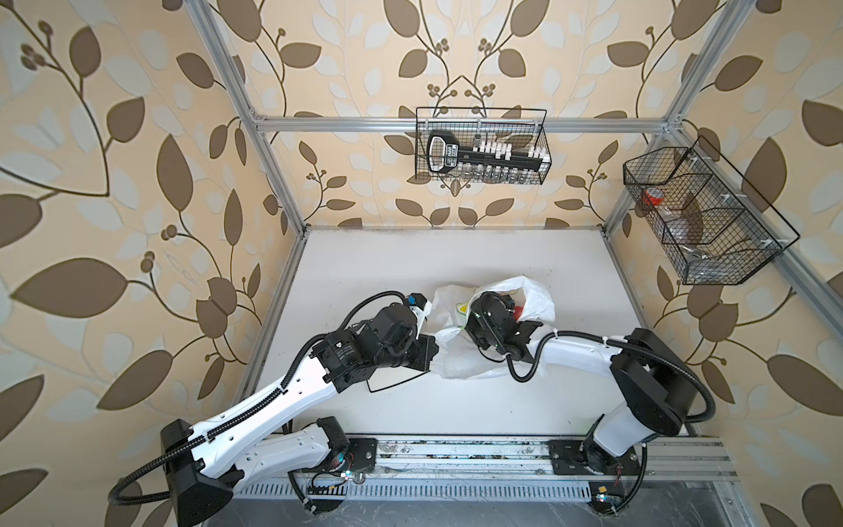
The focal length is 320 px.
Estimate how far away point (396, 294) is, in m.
0.682
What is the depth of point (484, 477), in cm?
72.9
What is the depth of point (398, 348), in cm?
56.0
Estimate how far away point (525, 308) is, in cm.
73.1
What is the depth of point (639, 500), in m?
0.696
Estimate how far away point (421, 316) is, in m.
0.657
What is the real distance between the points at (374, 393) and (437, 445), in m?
0.200
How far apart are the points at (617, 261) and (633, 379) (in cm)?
85.0
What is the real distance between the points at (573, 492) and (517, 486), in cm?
12.1
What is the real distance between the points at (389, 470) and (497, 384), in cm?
31.3
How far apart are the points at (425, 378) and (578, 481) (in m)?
0.417
